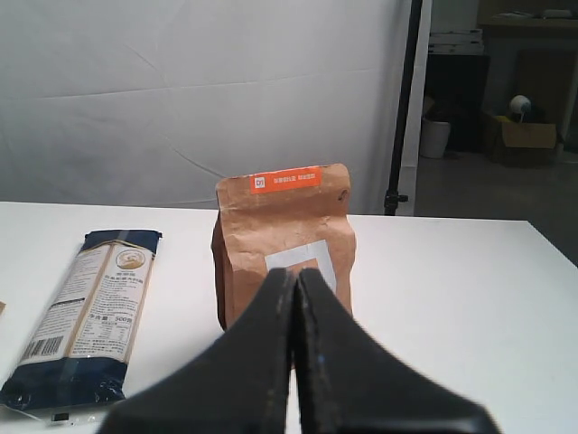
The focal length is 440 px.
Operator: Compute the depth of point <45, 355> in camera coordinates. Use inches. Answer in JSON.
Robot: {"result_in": 14.6}
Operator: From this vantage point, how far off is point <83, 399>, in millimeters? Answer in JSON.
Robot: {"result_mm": 345}
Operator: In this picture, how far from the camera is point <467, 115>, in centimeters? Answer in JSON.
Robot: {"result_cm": 297.8}
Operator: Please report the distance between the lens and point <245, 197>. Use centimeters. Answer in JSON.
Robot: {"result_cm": 33.8}
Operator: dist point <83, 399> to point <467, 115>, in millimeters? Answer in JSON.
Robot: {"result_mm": 3041}
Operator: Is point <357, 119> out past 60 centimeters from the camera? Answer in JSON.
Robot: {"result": true}
